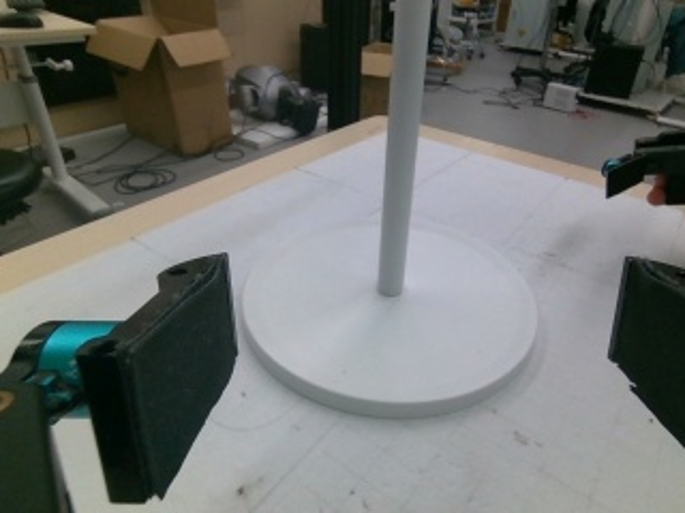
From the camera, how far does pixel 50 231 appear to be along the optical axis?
1606mm

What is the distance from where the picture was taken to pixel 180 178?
199.3 cm

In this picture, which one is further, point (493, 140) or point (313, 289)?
point (493, 140)

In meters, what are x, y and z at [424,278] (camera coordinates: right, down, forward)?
(0.063, 0.017, 0.349)

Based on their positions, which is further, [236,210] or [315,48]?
[315,48]

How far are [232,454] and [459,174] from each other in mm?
406

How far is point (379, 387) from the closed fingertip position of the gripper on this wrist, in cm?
16.1

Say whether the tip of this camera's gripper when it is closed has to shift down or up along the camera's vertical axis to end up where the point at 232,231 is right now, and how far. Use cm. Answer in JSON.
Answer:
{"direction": "up", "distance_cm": 3.0}

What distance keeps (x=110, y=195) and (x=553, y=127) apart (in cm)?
234.7

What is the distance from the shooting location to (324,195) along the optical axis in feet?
1.602

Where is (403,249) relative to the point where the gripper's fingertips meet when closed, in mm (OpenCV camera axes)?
(24, -13, 201)

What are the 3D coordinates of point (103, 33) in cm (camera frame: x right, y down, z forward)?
(-103.6, -97.6, 209.5)

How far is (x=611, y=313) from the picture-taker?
331 mm

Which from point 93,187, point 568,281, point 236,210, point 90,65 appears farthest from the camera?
point 90,65

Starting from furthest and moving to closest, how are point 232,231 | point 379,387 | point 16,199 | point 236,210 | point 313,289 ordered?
point 16,199, point 236,210, point 232,231, point 313,289, point 379,387

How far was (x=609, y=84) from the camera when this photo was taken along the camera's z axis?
3043mm

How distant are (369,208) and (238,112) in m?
2.217

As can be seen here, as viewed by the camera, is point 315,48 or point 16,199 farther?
point 315,48

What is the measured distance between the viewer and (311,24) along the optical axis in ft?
9.932

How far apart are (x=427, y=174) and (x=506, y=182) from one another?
0.299 feet

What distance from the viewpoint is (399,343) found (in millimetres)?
290

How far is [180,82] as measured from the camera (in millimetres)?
2030

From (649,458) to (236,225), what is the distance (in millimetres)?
355

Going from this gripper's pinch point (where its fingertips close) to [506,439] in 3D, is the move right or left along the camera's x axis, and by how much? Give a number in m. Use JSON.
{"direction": "right", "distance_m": 0.070}

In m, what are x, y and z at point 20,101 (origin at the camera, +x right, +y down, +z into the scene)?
(-1.117, -0.541, 1.693)

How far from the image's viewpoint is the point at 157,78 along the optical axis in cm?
202.7

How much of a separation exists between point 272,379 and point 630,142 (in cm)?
284.1
